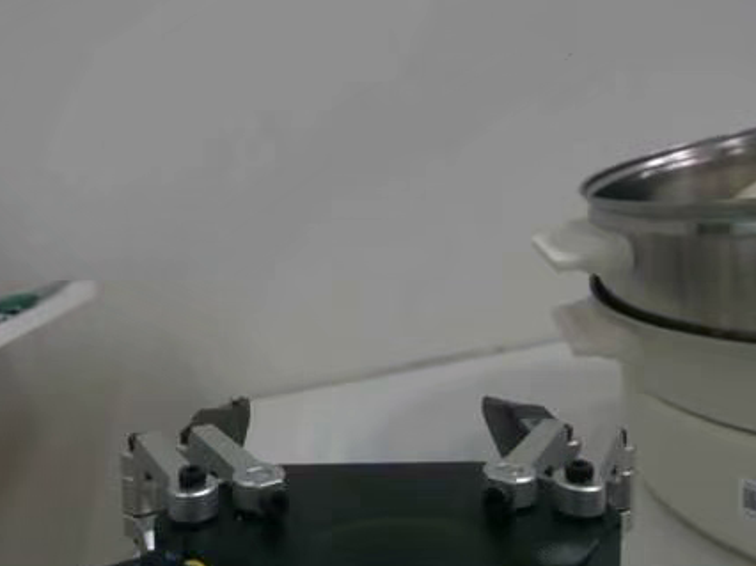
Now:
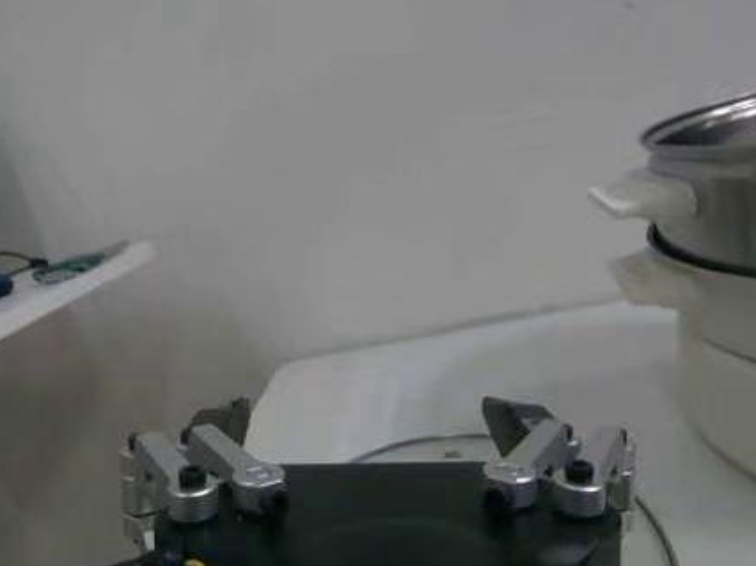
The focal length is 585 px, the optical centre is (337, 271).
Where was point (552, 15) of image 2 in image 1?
[499, 60]
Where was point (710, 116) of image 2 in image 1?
[647, 166]
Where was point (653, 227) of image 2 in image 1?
[595, 278]
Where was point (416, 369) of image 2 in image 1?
[366, 412]
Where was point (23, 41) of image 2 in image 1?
out of view
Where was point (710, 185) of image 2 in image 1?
[647, 240]
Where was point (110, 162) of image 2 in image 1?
[53, 196]
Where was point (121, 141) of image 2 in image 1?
[64, 174]
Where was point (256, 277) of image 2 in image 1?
[204, 316]
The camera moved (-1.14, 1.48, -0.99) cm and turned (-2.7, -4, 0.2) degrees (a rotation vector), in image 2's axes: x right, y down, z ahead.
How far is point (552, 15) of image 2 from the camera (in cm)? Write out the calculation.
Match in image 1: (499, 60)
Lens distortion: small
With the camera's turn undone = (499, 60) rotated by (2.7, 4, -0.2) degrees = (547, 22)
Shift in y = 22 - 15 = 7 px, too small to triangulate
Depth by eye ~ 62.9 cm
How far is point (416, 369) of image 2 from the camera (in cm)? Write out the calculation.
Match in image 1: (366, 412)
Lens distortion: small
With the camera's turn undone = (366, 412) rotated by (2.7, 4, -0.2) degrees = (407, 384)
Shift in y = 384 - 369 = 15 px
Pixels from centre = 384 - 271 = 113 px
Depth = (focal length * move down - pixels from centre * move ahead) / shift = (585 * 1.48 - 113 * (-0.99)) / 15 = (865.8 - (-111.87)) / 15 = 977.67 / 15 = 65.2 cm
